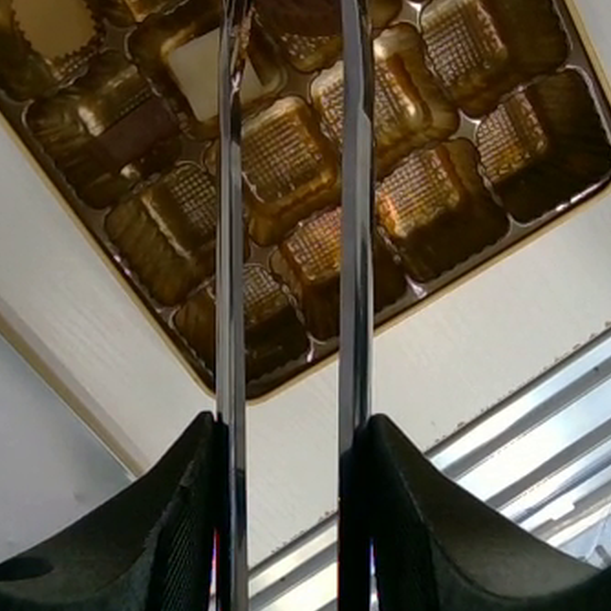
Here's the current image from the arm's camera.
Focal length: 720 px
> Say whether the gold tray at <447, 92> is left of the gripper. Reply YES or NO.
NO
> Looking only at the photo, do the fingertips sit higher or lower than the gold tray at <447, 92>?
lower
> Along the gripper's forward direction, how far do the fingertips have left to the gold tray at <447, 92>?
148 mm
